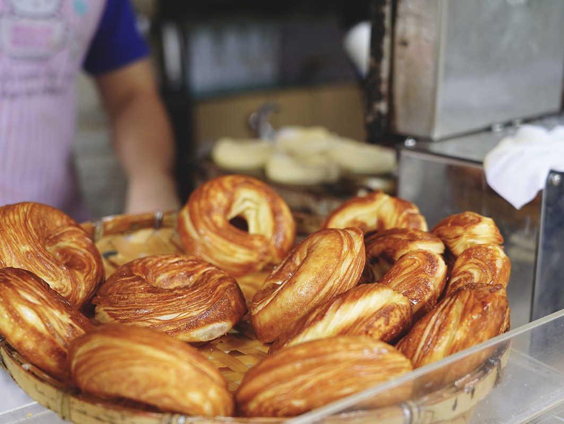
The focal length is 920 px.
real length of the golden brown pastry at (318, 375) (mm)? 105
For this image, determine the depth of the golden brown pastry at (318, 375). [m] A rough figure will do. 0.54
